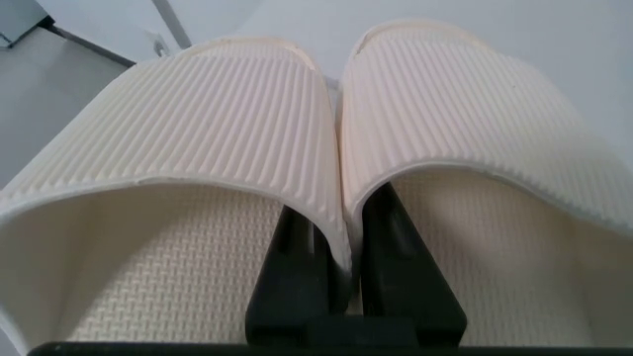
[request] Depth difference? the point at column 151, row 41 vs. the point at column 112, row 102. Measure in centimeters. Roughly is fine. Don't use digits.
[reply] one hundred five centimetres
[request] Can you measure the point at column 112, row 102 to the point at column 118, row 54? Measure in centimeters. Roughly is fine. Don't use digits.
[reply] one hundred sixty-seven centimetres
[request] distance from camera to the point at column 611, row 39? Measure in centimeters. Roughly is fine. Don't use digits.
[reply] twenty-eight centimetres
[request] How far is the point at column 599, row 58 from where the picture was taken? Measure in centimeters. Roughly is fine. Don't use digits.
[reply] twenty-seven centimetres
